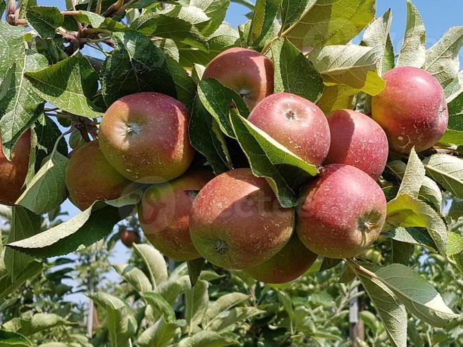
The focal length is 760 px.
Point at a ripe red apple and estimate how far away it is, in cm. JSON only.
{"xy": [239, 221], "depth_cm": 46.2}
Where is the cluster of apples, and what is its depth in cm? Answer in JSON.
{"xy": [241, 196], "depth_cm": 46.8}
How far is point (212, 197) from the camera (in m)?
0.470
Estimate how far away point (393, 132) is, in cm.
54.2
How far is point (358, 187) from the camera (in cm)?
47.3
